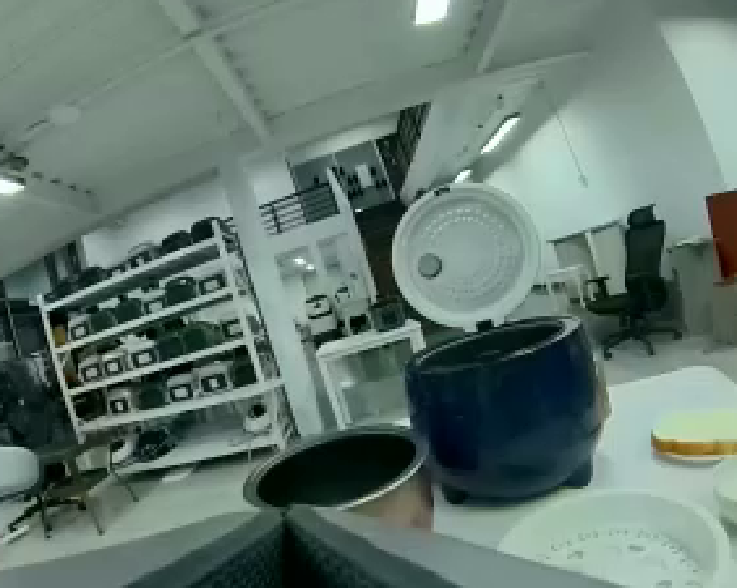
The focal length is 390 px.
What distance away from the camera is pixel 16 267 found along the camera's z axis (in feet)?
11.371

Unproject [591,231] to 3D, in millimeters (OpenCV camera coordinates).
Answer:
(2300, -643, 3916)

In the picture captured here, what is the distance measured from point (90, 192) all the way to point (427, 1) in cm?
344.2

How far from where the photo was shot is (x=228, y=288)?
2.945 m

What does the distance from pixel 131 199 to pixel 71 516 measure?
2.951 metres

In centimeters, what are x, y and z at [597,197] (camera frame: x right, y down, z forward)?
(249.2, -104.0, 409.4)

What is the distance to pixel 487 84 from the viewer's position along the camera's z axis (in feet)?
11.841

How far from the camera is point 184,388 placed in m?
3.044

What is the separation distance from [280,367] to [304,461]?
9.517 ft

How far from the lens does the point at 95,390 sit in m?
3.058

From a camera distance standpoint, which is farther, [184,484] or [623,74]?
[623,74]

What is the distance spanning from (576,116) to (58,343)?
5.790 m

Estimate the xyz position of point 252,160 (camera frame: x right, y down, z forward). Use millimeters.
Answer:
(-1061, -1269, 3503)

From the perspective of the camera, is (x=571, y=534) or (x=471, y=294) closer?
(x=571, y=534)

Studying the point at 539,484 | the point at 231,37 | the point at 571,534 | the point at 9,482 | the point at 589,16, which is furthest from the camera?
the point at 589,16

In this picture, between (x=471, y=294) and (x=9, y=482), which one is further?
(x=471, y=294)

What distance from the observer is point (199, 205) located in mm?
4011

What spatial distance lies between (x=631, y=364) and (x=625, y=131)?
2152 mm

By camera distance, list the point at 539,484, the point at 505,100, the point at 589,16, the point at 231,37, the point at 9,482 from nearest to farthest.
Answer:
the point at 9,482
the point at 539,484
the point at 231,37
the point at 589,16
the point at 505,100

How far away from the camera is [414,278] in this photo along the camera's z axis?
30.15 inches

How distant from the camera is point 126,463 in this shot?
9.302 ft

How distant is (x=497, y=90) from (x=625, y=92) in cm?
142.7

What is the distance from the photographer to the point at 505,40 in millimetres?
3164
